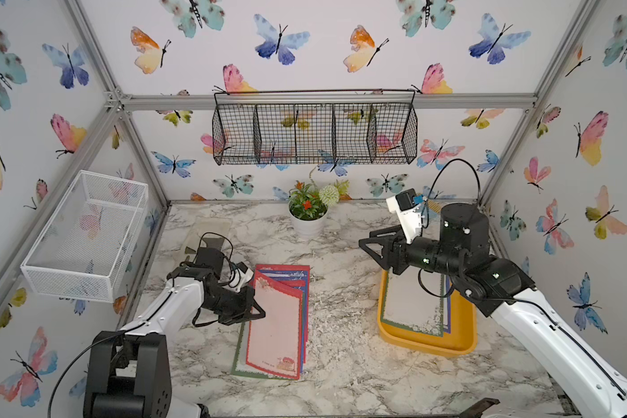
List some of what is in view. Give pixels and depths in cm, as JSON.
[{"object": "potted flower plant", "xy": [309, 204], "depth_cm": 101.6}]
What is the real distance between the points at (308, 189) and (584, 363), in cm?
75.8
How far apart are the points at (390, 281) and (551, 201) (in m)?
0.49
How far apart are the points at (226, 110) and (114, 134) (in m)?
0.34
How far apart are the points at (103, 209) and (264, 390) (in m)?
0.66
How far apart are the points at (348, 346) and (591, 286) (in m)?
0.60
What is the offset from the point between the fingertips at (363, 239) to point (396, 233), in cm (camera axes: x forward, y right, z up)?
-6.7, 5.0, 1.1
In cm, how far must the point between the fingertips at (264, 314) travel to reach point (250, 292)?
10.1
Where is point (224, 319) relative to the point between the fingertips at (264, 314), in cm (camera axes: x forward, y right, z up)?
-6.1, -8.8, 0.3
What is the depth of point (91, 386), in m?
0.44
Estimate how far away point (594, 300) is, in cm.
78.9
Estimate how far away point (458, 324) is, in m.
0.93
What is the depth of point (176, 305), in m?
0.55
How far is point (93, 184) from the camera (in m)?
0.78
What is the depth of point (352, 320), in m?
0.94
